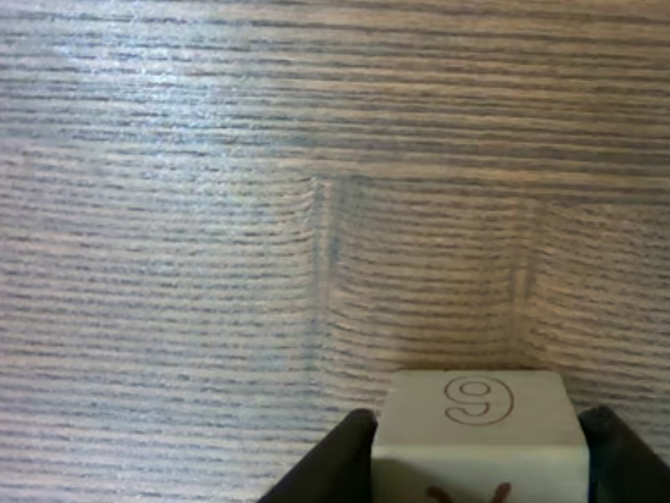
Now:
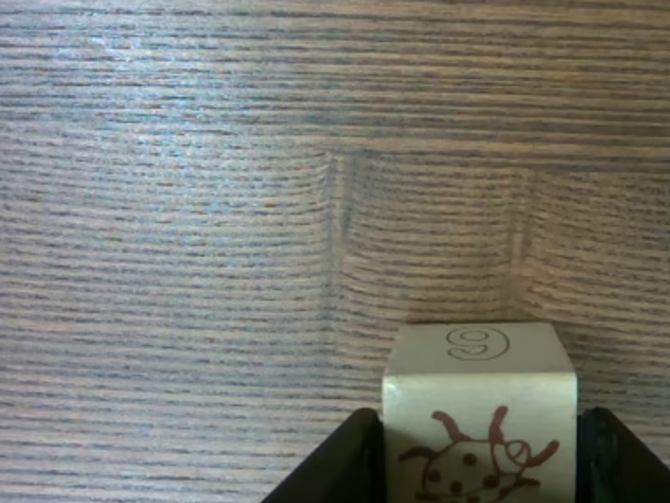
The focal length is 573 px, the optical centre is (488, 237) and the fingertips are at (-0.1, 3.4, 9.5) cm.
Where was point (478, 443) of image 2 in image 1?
out of view
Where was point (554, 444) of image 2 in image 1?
out of view
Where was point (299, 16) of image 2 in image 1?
[284, 26]
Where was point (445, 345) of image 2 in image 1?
[443, 402]
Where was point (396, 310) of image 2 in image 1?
[387, 350]
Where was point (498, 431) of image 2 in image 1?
out of view
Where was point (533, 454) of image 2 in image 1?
out of view
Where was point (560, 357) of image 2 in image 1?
[569, 423]
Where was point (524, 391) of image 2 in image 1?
[530, 466]
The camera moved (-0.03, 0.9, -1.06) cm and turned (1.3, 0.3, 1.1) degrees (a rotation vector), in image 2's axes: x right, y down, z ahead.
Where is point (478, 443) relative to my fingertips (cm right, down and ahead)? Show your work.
In image 1: out of view, so can't triangulate
Depth by eye ~ 8.6 cm
Right of the camera = (x - centre x) * depth / focal length = (478 - 488) * 8.6 / 573 = -0.2 cm
Down from the camera = (y - centre y) * depth / focal length = (443 - 237) * 8.6 / 573 = 3.1 cm
Offset = (right, down, depth) - fingertips = (-0.2, 3.1, 8.6) - (-0.1, 3.4, 9.5) = (-0.1, -0.3, -0.9) cm
Between the fingers? yes
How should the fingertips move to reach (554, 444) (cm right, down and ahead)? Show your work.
In image 1: out of view, so can't triangulate
Depth by eye ~ 8.7 cm
Right of the camera = (x - centre x) * depth / focal length = (554 - 488) * 8.7 / 573 = 1.0 cm
Down from the camera = (y - centre y) * depth / focal length = (444 - 237) * 8.7 / 573 = 3.1 cm
Offset = (right, down, depth) - fingertips = (1.0, 3.1, 8.7) - (-0.1, 3.4, 9.5) = (1.1, -0.3, -0.8) cm
Between the fingers? yes
